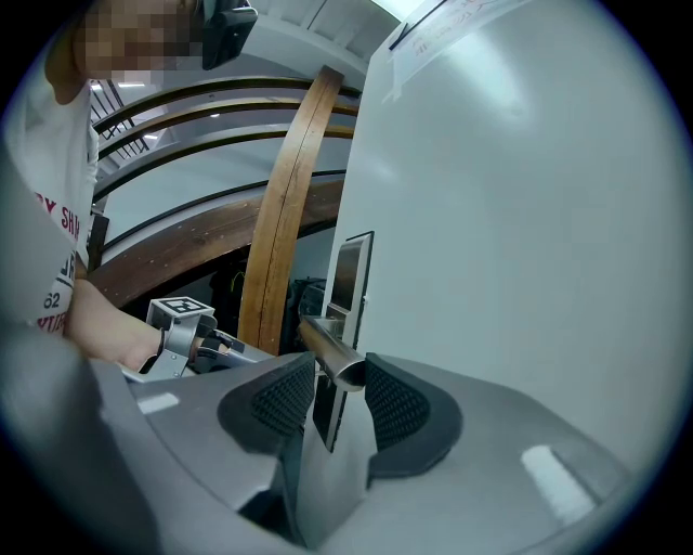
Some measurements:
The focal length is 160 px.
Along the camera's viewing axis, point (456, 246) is 4 inches out.
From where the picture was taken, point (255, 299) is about 21 inches away.
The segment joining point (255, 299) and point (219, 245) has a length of 11 inches.
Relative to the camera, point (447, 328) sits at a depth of 4 inches.
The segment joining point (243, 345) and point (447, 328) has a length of 9 inches.
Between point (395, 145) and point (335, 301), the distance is 9 inches.
